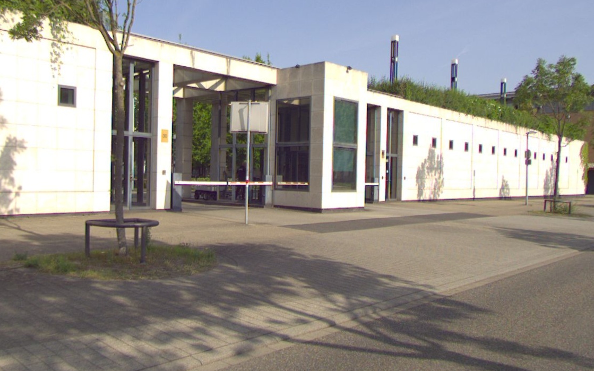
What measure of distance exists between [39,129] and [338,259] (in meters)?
9.27

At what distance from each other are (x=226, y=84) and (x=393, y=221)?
33.1ft

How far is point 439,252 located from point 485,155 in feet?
97.2

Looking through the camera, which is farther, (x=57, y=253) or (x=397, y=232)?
(x=397, y=232)

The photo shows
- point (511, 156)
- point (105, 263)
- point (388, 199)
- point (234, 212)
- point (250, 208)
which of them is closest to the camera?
point (105, 263)

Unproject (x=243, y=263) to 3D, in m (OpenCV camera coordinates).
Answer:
(-0.90, 1.26, 8.78)

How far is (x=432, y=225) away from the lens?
1702 centimetres

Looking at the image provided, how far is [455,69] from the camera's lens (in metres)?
39.0

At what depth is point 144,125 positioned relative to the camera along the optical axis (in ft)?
61.9

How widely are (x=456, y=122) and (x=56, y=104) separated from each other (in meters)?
26.9

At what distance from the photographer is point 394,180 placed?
30.6 meters

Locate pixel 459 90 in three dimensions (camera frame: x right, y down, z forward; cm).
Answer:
(1046, -601, 3672)

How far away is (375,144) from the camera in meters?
28.6

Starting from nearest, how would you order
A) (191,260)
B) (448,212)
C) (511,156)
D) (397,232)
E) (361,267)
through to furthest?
(191,260) → (361,267) → (397,232) → (448,212) → (511,156)

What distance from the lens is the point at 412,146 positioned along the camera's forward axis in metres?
31.0

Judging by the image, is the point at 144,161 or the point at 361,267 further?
the point at 144,161

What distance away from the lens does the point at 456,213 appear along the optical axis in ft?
75.9

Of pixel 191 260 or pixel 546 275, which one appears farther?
pixel 546 275

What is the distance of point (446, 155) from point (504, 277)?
2564 cm

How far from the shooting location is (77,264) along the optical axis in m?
7.61

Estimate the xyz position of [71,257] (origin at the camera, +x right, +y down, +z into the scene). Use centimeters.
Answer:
(-366, 114, 815)

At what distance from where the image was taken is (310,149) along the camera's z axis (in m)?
20.7

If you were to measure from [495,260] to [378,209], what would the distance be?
37.9 feet
